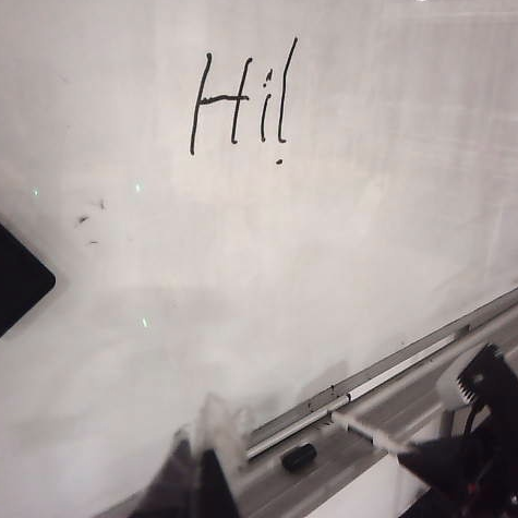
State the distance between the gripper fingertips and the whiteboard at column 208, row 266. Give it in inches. 10.7
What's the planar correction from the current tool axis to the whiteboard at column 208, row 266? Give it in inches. left: 0.6 and down: 4.0
